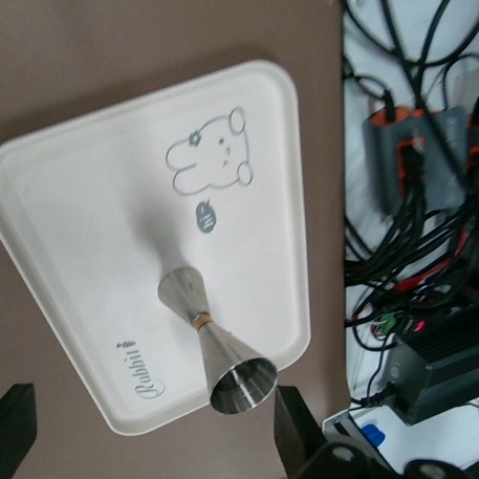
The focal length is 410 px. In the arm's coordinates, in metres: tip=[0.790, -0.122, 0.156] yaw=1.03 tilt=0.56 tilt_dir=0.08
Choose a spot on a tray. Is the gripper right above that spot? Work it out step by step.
Tray: pixel (73, 210)
Where the gripper would land: (89, 238)
Gap right in the picture ≈ -0.008 m
Gap up in the picture ≈ 0.025 m
Picture right, in the arm's axes = (cos(yaw), sin(yaw)) = (cos(1.03), sin(1.03)) = (0.515, 0.857)
Picture up, in the arm's axes = (-sin(yaw), cos(yaw)) = (-0.857, 0.515)
Move = gap right × picture right + gap up × picture up = -0.008 × (0.515, 0.857) + 0.025 × (-0.857, 0.515) = (-0.026, 0.006) m
Goal = tip + move = (0.790, -0.122) + (-0.026, 0.006) = (0.764, -0.116) m
Length of the move = √((-0.026)² + 0.006²) = 0.027 m
Lined up (within 0.02 m)? 0.027 ≥ 0.02, so no
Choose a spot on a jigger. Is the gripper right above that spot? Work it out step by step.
Jigger: pixel (214, 346)
Where the gripper would land: (89, 238)
Gap right in the picture ≈ 0.059 m
Gap up in the picture ≈ -0.046 m
Picture right, in the arm's axes = (cos(yaw), sin(yaw)) = (cos(1.03), sin(1.03)) = (0.515, 0.857)
Picture up, in the arm's axes = (-sin(yaw), cos(yaw)) = (-0.857, 0.515)
Move = gap right × picture right + gap up × picture up = 0.059 × (0.515, 0.857) + (-0.046) × (-0.857, 0.515) = (0.070, 0.027) m
Goal = tip + move = (0.790, -0.122) + (0.070, 0.027) = (0.860, -0.095) m
Length of the move = √(0.070² + 0.027²) = 0.075 m
Lined up (within 0.02 m)? 0.075 ≥ 0.02, so no
